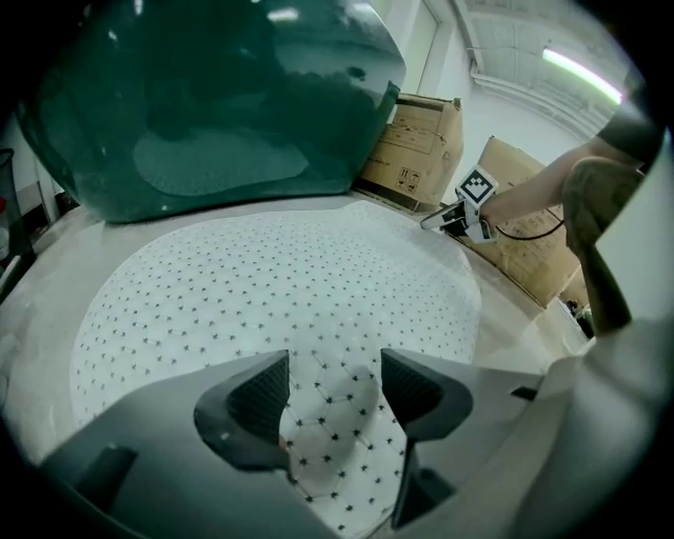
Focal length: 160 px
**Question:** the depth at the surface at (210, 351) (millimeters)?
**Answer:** I'd estimate 87 millimeters.

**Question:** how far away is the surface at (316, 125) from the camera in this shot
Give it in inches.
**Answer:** Approximately 11.0 inches.

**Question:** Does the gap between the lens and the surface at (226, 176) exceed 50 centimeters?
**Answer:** No.

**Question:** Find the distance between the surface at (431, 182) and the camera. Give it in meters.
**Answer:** Its depth is about 0.618 meters.

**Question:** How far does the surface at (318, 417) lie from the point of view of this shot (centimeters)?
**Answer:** About 7.6 centimeters from the camera.

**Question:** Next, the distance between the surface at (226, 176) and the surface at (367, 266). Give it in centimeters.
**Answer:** That's roughly 29.5 centimeters.

